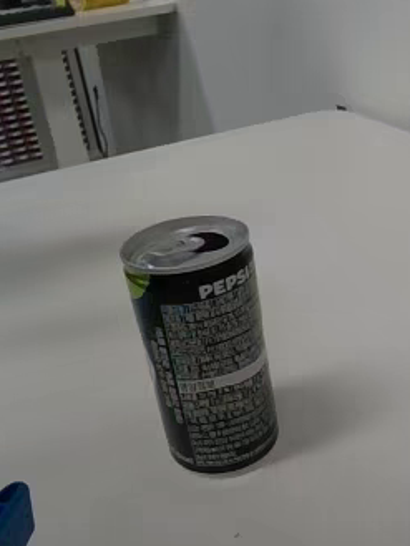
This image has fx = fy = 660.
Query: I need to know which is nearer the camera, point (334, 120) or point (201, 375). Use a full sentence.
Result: Of point (334, 120) and point (201, 375), the camera is closer to point (201, 375).
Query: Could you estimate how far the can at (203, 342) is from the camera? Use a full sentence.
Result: The camera is separated from the can at (203, 342) by 257 millimeters.
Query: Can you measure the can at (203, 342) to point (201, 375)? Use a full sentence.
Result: As the crow flies, the can at (203, 342) to point (201, 375) is 16 millimeters.
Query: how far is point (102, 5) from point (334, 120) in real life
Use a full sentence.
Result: A straight line from point (334, 120) to point (102, 5) would be 1031 millimeters long.
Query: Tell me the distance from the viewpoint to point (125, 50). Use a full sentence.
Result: The depth at point (125, 50) is 2010 millimeters.
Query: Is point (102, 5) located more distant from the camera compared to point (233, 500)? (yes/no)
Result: yes
